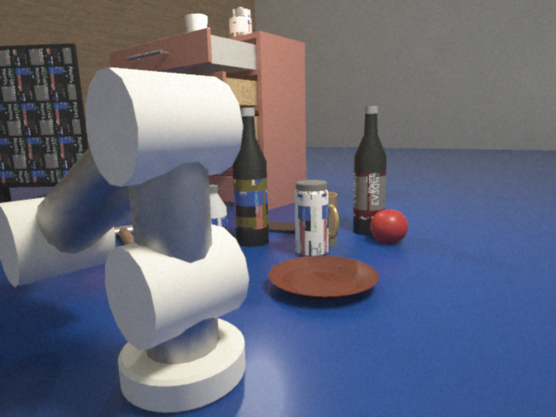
range to the can at 240,21 (cm) = 127
range to the bottle at 250,188 (cm) = 84
range to pixel 172,64 (cm) = 111
range to pixel 460,256 (cm) = 77
range to the plate at 323,276 (cm) = 68
range to the jar at 311,217 (cm) = 77
